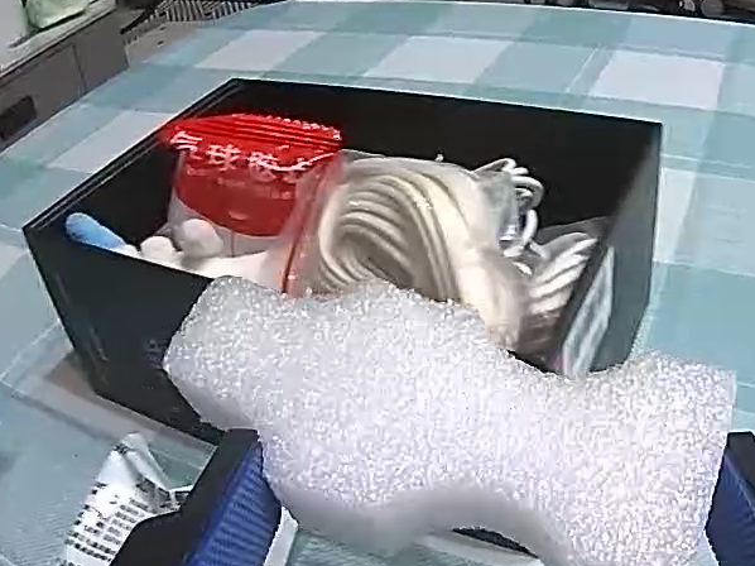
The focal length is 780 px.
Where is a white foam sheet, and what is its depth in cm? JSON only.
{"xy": [394, 425], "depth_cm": 11.1}
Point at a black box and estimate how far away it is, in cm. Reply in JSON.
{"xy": [121, 311], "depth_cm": 21.6}
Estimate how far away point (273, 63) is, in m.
0.53
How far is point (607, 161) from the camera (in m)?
0.26
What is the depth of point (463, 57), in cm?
50.5
